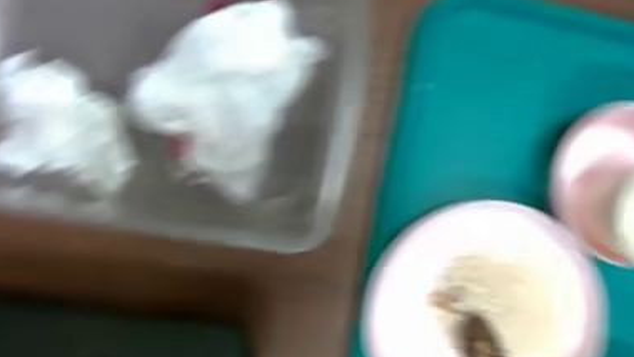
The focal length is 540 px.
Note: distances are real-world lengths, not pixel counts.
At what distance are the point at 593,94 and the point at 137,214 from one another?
1.211ft

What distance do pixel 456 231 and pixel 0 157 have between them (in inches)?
12.80

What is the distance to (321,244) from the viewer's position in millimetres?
424

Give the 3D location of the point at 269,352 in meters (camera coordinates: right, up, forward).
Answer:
(-0.036, -0.136, 0.425)

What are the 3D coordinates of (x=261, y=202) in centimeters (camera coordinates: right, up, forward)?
(-4.1, -1.9, 42.4)

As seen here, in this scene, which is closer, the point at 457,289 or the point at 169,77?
the point at 169,77

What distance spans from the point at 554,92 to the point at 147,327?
365mm

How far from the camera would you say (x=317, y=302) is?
1.391ft

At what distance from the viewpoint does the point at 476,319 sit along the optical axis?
0.399 meters

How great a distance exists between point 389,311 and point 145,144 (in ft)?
0.730

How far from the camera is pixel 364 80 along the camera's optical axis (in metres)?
0.423

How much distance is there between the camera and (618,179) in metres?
0.358

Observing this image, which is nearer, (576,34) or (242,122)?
(242,122)

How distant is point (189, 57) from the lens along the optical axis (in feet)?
1.212

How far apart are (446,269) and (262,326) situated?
0.149 m

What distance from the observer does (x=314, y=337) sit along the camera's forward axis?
1.391ft

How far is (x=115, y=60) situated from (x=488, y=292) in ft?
1.082

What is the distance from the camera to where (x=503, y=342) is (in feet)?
1.311

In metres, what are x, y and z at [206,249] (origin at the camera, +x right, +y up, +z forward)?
(-0.083, -0.055, 0.427)

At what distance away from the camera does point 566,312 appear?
40.7cm

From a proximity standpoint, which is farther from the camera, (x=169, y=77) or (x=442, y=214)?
(x=442, y=214)
